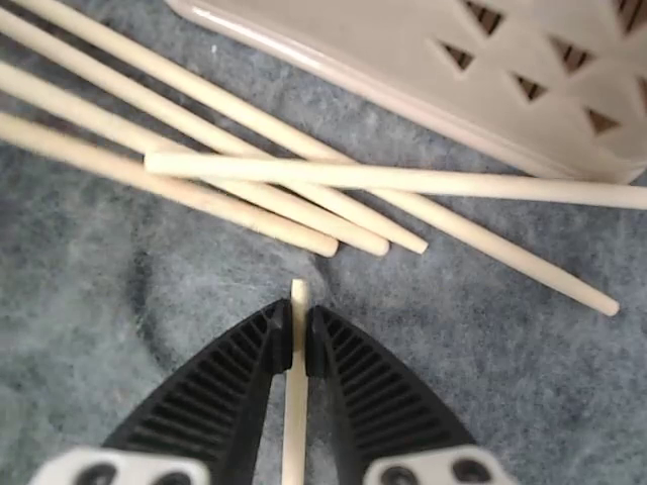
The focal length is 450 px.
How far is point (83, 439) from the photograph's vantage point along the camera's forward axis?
12.2 cm

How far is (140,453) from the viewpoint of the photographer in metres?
0.08

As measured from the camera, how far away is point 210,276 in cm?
12.4

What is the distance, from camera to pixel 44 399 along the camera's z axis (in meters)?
0.12

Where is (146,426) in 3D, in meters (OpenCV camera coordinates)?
(-0.034, 0.033, 0.083)

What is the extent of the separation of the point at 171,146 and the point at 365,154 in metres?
0.05

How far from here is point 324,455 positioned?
12.3 centimetres

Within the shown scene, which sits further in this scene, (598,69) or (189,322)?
(189,322)

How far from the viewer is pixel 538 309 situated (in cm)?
12.5

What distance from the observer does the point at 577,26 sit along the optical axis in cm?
7.0

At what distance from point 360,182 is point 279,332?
0.04m

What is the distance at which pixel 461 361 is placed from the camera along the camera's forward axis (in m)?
0.12

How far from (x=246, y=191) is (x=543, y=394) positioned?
9.7 centimetres

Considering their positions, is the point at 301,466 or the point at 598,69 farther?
the point at 301,466

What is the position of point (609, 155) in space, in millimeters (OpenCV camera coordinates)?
(62, -20, 104)

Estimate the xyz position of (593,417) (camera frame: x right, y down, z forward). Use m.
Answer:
(0.071, 0.048, 0.125)

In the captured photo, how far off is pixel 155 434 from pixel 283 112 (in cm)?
8.5

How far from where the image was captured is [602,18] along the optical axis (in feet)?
0.22

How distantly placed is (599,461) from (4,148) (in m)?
0.18

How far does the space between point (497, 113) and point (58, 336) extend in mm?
127
